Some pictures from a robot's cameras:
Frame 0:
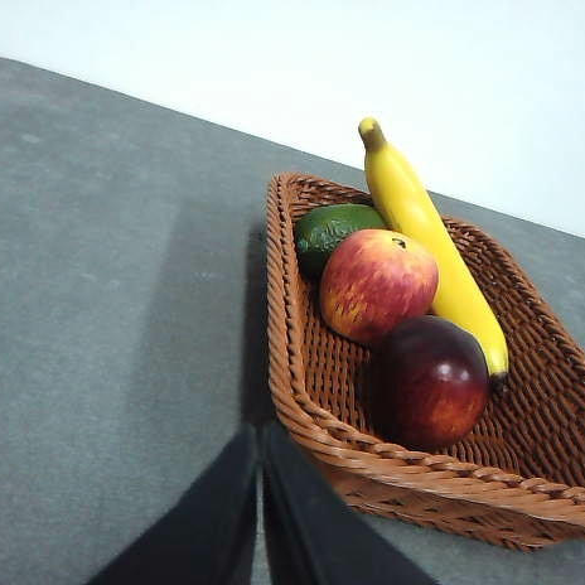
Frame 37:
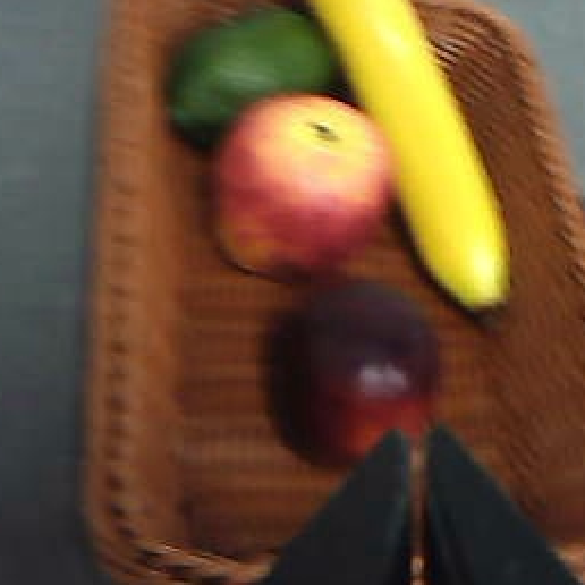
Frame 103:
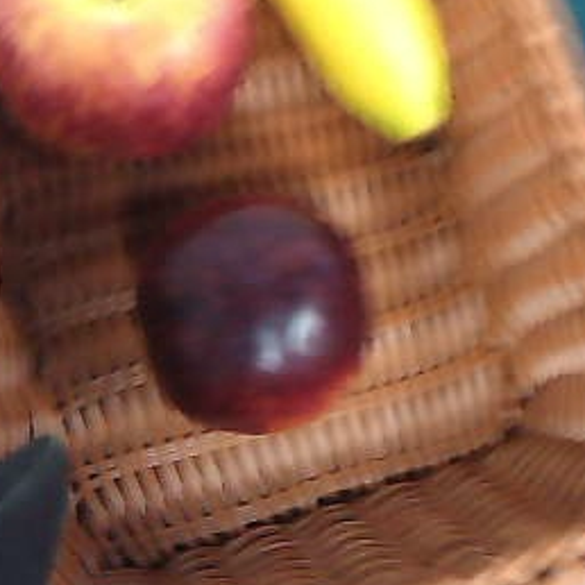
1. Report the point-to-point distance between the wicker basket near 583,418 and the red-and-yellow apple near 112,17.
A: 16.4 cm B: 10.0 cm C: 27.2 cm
A: 16.4 cm
